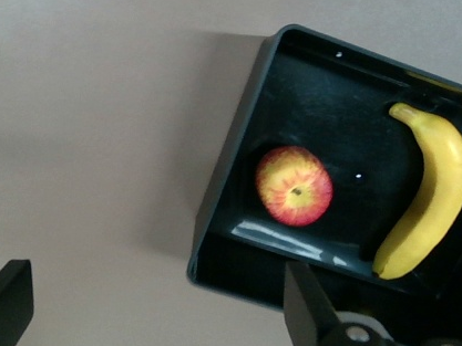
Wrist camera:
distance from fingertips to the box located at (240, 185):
12.4 inches
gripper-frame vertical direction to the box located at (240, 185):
down
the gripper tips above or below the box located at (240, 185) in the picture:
below
